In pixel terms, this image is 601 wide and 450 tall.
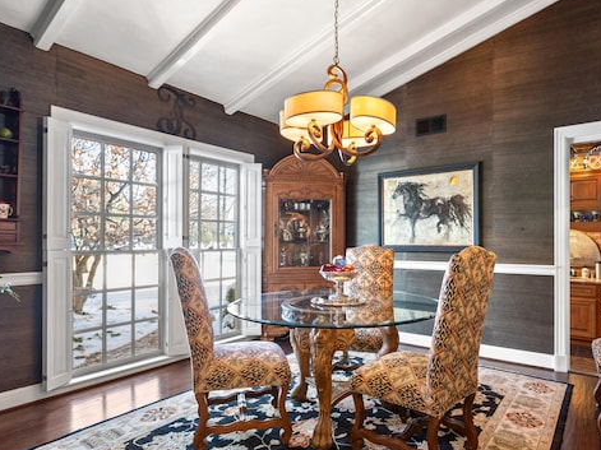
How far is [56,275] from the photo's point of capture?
3.15m

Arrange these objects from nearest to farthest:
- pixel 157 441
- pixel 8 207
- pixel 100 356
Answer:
pixel 157 441, pixel 8 207, pixel 100 356

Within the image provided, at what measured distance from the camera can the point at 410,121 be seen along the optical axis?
4.55 metres

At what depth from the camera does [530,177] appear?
3.58m

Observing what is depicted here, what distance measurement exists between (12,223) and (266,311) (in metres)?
1.95

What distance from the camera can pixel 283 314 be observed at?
2252 millimetres

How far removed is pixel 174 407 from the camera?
2.82m

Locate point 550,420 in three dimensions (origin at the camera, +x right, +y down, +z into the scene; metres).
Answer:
(1.67, 1.31, 2.33)

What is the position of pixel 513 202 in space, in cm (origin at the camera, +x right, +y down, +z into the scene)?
(216, -23, 368)

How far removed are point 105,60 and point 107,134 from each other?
2.01 ft

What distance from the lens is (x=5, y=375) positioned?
2990 mm

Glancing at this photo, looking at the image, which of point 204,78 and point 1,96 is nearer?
point 1,96

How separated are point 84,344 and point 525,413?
362 cm

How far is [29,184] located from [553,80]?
181 inches

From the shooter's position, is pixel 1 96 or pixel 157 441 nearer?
pixel 157 441

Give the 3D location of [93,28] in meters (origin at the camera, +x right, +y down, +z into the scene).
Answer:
(-1.56, -1.50, 3.20)

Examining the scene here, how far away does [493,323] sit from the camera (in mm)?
3764

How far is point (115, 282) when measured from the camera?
12.3ft

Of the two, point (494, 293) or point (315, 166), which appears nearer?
point (494, 293)

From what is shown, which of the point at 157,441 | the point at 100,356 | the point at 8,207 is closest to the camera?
the point at 157,441

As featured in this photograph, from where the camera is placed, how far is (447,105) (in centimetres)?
423

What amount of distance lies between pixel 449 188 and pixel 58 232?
145 inches

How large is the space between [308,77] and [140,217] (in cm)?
227
